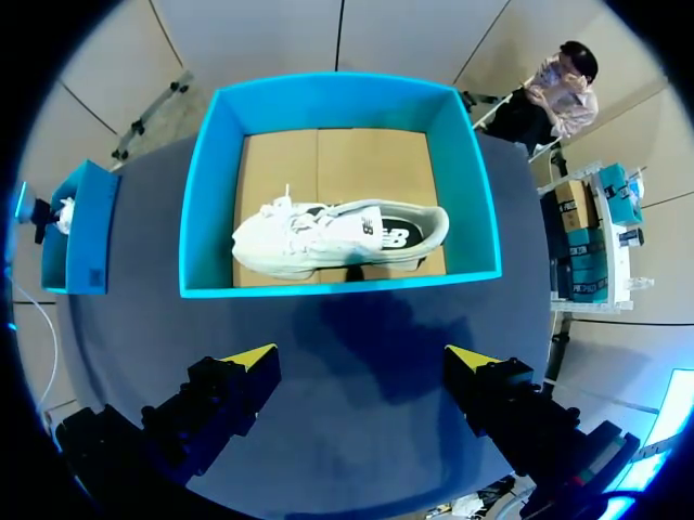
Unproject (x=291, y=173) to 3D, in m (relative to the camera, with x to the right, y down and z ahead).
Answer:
(-0.121, -0.157, 0.351)

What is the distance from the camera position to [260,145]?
13.62 inches

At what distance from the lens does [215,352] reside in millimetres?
314

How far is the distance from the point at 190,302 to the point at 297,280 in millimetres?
210

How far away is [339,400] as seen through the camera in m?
0.337

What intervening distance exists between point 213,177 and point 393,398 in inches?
17.77

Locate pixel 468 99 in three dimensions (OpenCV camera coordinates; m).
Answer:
(0.825, -1.297, 1.270)

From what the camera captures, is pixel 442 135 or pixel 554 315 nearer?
pixel 442 135

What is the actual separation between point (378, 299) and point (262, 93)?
376 mm

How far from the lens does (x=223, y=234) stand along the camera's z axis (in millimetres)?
298

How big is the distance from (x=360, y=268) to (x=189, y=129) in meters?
1.753

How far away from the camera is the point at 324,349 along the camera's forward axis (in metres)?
0.341

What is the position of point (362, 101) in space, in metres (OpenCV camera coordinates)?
(0.001, -0.267, 0.299)

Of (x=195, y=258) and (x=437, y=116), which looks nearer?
(x=195, y=258)

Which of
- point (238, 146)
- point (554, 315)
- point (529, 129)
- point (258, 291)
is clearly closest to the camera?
point (258, 291)

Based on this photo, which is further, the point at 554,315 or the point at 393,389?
the point at 554,315

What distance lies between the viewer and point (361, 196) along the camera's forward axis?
36.5 cm

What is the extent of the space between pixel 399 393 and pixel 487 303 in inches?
9.15

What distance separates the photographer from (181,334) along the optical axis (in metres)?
0.306

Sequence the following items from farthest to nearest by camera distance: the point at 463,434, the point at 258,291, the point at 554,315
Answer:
the point at 554,315 > the point at 463,434 > the point at 258,291

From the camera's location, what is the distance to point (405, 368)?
0.355m

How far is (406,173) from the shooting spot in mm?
378

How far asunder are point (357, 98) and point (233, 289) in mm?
326
